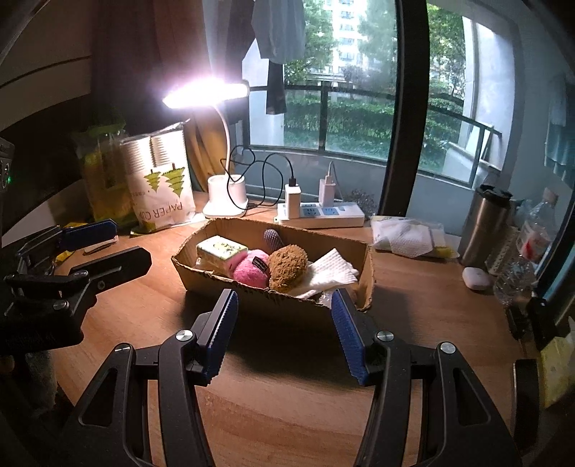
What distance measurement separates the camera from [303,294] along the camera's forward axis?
0.843ft

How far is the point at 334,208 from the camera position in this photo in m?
0.486

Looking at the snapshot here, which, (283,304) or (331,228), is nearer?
(283,304)

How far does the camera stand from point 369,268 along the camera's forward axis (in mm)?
277

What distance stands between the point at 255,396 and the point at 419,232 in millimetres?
397

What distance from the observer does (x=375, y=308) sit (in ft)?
0.944

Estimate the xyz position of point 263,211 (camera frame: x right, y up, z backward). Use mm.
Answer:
(-50, 55, -524)

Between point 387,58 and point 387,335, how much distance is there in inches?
24.01

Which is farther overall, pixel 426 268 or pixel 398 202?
pixel 398 202

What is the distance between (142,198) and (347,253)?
407 mm

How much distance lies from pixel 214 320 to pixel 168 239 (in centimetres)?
39.7

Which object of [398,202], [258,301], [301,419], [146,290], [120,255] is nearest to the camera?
[120,255]

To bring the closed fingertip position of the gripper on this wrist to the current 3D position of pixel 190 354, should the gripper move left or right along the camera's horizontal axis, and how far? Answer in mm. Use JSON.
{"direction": "left", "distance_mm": 37}

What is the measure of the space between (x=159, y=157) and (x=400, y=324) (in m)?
0.511

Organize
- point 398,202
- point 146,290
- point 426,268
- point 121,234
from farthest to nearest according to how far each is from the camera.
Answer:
point 398,202 → point 121,234 → point 426,268 → point 146,290

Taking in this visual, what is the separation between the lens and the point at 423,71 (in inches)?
12.57

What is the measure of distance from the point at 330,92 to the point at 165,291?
605 mm

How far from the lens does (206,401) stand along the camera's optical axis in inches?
7.05

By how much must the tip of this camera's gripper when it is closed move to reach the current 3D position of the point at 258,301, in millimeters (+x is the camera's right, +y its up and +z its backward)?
(-31, -42, -122)

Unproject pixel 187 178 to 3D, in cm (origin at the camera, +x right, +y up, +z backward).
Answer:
(-20.8, 12.1, -43.5)

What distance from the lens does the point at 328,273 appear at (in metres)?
0.269

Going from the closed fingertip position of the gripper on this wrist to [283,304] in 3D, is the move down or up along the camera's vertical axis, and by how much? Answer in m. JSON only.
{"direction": "down", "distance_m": 0.041}

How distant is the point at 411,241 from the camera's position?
371 mm

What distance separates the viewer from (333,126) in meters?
0.577

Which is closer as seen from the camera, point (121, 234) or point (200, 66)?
point (200, 66)

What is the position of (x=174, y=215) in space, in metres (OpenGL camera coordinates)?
(-0.243, 0.041, -0.446)

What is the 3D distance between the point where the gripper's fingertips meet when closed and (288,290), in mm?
138
